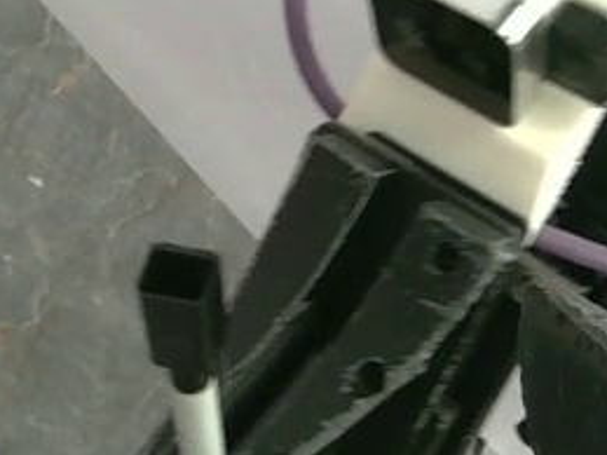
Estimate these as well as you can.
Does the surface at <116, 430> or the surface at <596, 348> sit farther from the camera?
Probably the surface at <116, 430>.
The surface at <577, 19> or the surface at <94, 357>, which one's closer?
The surface at <577, 19> is the nearer one.
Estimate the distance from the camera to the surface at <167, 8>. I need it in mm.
The surface at <167, 8> sits about 742 mm away.
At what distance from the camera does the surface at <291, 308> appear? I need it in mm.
Roughly 241 mm from the viewpoint.
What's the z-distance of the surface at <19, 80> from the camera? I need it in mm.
Looks like 652 mm.
